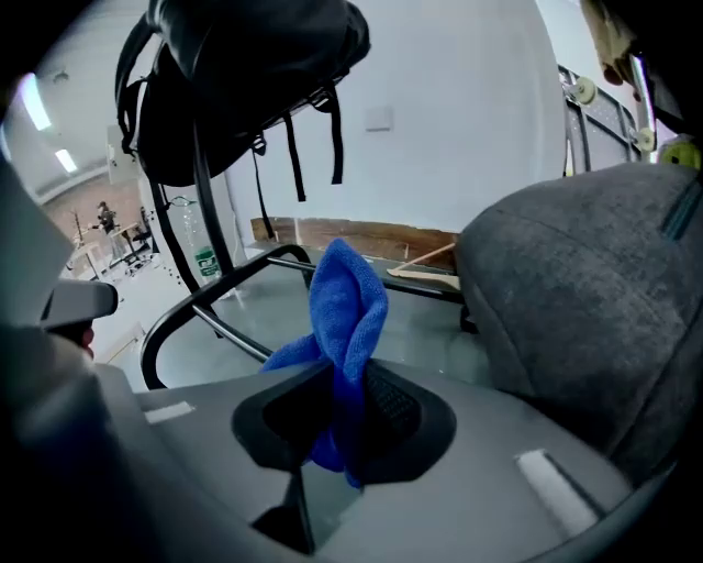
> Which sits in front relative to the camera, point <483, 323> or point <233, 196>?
It's point <483, 323>.
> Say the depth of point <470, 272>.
It's roughly 14.5 centimeters from the lens.
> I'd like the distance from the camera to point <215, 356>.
I'd estimate 29.3 centimeters.
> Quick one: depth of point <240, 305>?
The camera is 44.3 centimeters from point <240, 305>.
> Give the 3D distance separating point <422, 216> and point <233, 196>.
Approximately 106.6 centimeters.
